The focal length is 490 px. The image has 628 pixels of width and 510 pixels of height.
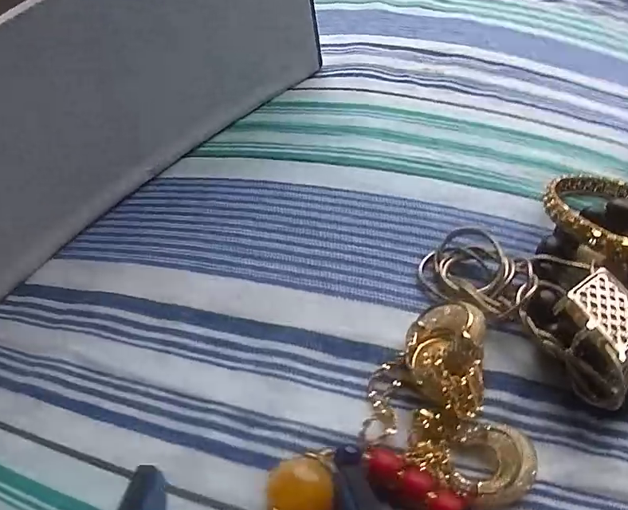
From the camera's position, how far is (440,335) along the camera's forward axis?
13.6 centimetres

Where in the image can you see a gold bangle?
(625, 222)

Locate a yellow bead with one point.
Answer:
[299, 492]

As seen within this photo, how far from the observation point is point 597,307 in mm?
124

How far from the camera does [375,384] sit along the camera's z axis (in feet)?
0.452

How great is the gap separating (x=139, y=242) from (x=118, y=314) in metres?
0.035

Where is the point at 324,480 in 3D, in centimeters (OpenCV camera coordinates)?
(0.4, 5.4, 11.1)

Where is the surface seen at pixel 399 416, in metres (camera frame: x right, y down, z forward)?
(0.025, 0.044, 0.130)

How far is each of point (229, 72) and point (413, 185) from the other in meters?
0.099

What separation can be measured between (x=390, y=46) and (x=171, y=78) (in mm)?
146

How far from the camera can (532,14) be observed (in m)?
0.322

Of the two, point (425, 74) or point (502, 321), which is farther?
point (425, 74)

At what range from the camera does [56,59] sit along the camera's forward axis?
15.1 centimetres

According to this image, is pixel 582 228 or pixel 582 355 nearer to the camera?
pixel 582 355

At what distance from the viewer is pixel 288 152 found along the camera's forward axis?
215 millimetres

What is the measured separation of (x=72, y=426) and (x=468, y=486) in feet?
0.392

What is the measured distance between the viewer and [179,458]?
126mm

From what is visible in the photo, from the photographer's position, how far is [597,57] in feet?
0.901

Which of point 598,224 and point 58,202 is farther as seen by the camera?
point 58,202
